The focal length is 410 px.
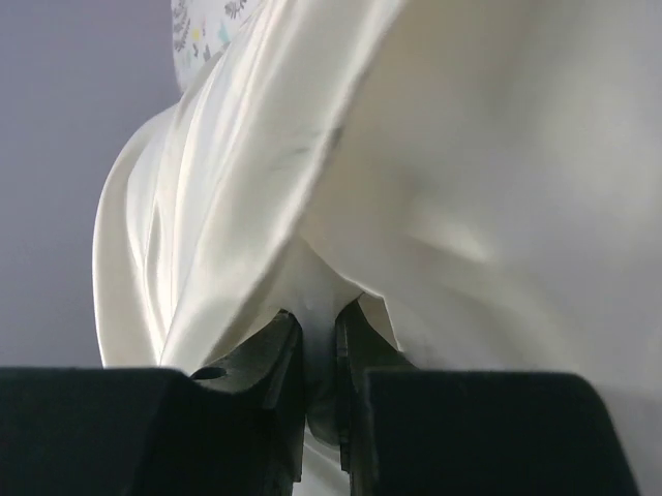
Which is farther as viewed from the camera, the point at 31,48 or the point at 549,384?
the point at 31,48

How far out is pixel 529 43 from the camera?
154 millimetres

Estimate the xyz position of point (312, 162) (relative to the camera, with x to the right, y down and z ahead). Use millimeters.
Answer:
(-10, -30, 148)

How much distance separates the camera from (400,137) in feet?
0.525

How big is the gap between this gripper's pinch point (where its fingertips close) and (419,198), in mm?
54

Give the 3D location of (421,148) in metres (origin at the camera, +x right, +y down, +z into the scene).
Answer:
(0.033, -0.039, 0.161)

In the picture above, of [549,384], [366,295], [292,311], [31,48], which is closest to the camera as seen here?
[549,384]

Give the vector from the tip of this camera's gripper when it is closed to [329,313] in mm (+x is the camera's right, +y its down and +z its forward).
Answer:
(2, 3, -20)

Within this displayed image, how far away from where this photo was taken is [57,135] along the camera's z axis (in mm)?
668

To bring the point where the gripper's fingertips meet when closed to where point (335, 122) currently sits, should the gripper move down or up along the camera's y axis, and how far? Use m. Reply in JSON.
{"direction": "up", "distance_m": 0.065}

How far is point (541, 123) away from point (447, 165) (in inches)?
1.53

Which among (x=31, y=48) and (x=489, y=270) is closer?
(x=489, y=270)

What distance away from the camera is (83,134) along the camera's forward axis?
686 mm

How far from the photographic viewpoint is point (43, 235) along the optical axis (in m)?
0.672

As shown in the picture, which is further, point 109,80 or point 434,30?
point 109,80

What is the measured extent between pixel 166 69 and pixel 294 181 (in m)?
0.731

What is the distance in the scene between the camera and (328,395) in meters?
0.121

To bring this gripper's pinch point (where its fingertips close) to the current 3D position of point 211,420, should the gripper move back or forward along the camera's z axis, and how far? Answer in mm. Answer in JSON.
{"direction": "back", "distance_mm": 103}

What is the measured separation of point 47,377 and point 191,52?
647 millimetres

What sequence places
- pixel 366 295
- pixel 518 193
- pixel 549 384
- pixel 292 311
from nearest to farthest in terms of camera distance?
1. pixel 549 384
2. pixel 292 311
3. pixel 366 295
4. pixel 518 193

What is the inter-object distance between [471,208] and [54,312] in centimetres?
76.7

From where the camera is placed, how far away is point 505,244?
15.7 centimetres

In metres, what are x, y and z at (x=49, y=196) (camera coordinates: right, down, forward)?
(-0.483, -0.082, 0.670)

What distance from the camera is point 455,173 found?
16.2cm

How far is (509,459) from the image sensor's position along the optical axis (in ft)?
0.096

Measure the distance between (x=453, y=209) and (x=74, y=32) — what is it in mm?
776

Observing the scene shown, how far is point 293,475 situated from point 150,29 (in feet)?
2.740
